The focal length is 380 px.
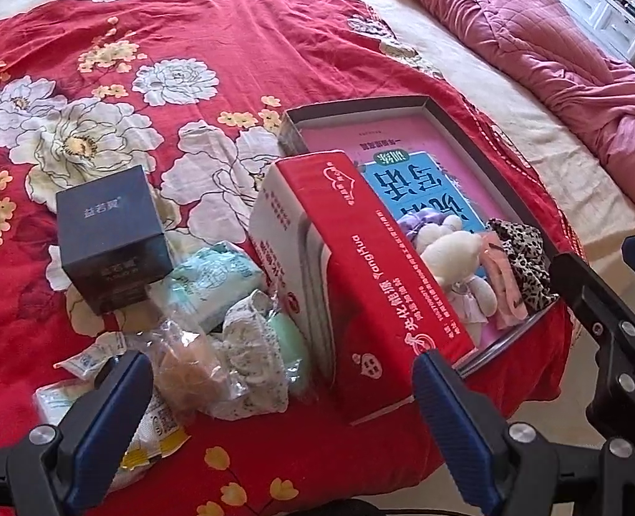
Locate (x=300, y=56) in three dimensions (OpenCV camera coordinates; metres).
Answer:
(-0.019, -0.286, 0.492)

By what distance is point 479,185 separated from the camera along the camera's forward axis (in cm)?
44.5

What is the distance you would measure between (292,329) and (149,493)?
14.9cm

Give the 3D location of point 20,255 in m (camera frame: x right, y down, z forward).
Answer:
(-0.250, -0.001, 0.254)

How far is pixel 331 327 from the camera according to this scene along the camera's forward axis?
0.787 feet

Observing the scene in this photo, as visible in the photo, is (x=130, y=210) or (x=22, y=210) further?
(x=22, y=210)

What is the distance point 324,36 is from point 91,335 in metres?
0.519

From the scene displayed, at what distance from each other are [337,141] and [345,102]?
49mm

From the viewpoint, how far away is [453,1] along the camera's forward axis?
28.79 inches

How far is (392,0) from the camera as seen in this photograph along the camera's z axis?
77.5 centimetres

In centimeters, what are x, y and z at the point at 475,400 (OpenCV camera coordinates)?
(4.2, 3.7, 9.1)

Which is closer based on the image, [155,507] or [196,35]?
[155,507]

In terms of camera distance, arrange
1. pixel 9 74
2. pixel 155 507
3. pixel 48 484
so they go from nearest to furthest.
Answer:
pixel 48 484
pixel 155 507
pixel 9 74

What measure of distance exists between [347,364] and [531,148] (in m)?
0.523

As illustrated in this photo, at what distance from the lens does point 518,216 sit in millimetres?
417

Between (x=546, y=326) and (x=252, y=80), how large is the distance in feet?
1.483

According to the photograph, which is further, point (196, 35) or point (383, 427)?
point (196, 35)

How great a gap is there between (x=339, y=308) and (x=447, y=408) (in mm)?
140

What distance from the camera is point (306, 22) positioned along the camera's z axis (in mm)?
546

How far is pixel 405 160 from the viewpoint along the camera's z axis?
426mm

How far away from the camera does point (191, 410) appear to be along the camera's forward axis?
0.214 metres

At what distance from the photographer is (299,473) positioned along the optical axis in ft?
0.764

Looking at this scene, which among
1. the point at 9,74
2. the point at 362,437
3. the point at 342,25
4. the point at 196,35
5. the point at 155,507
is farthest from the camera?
the point at 342,25
